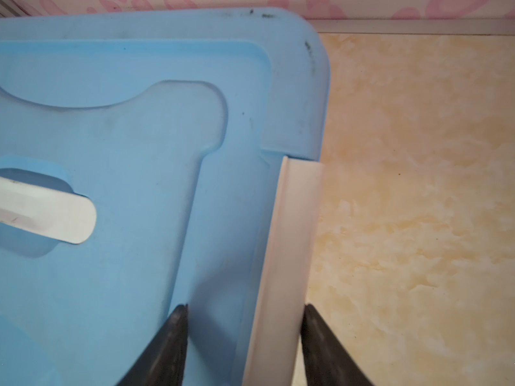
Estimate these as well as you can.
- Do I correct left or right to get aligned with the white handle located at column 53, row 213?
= left
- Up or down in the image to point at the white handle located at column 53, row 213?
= up
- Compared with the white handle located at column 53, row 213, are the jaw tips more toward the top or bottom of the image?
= bottom
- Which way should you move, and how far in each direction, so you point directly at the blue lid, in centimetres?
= left 4.8; up 7.1
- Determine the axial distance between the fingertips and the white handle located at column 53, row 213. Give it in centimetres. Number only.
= 4.9
